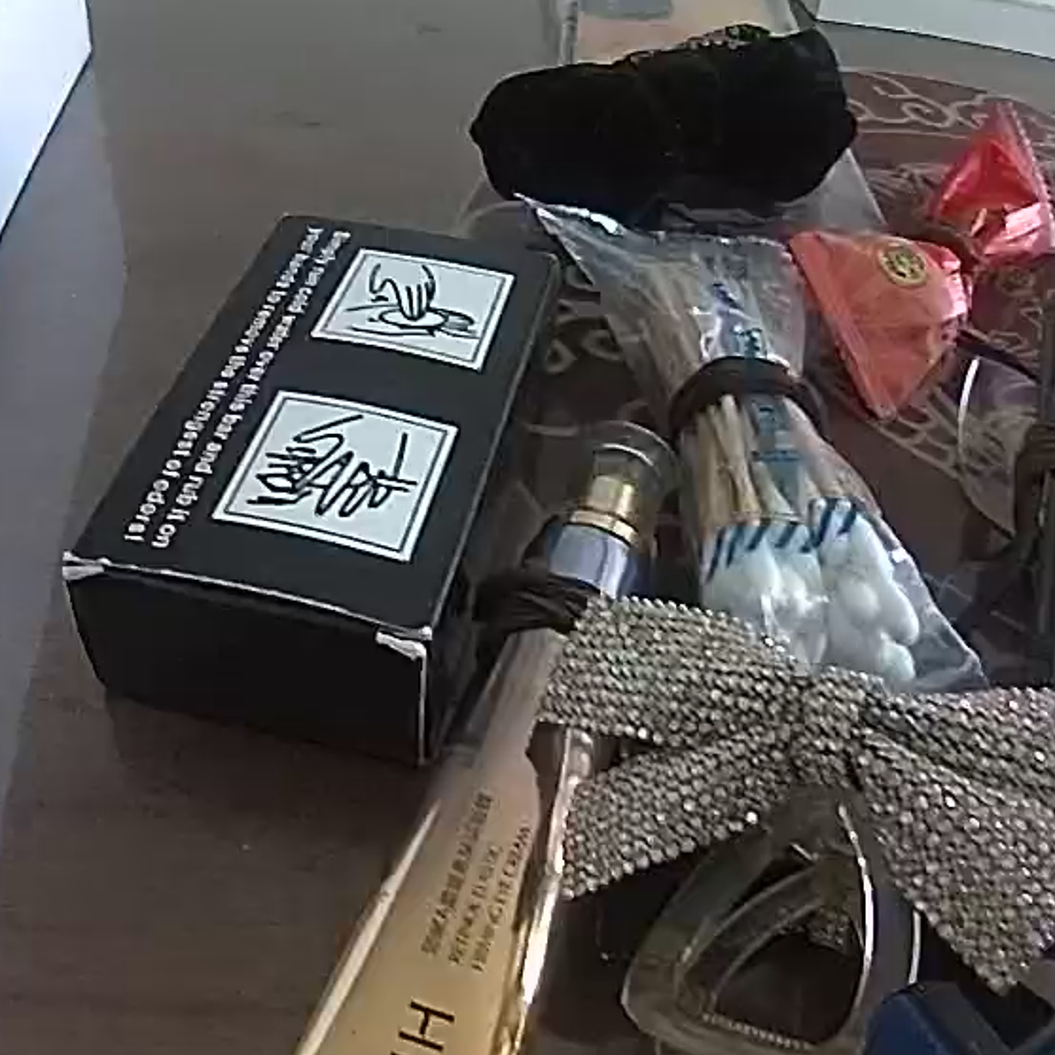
Pushing it away from the image centre, which direction does the black box located at (322, 464) go: left or right?

left

Counting sideways only, which of the gold tube or the rhinestone bow sits farther from the right side of the frame?

the gold tube

Which half of the picture would contain the part of the black box located at (322, 464), left or right, after a flip that keeps the left and right edges where they are?

left

For an observer opposite the camera and looking at it, does the rhinestone bow appear to the left of the gold tube?

yes

